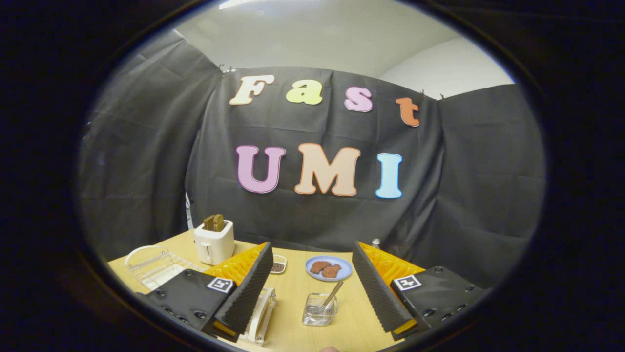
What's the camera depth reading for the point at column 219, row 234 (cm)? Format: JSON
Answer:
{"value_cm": 49.3}
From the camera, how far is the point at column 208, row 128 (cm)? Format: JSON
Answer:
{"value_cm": 85.4}
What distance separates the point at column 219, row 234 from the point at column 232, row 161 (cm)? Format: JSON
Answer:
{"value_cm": 55.4}
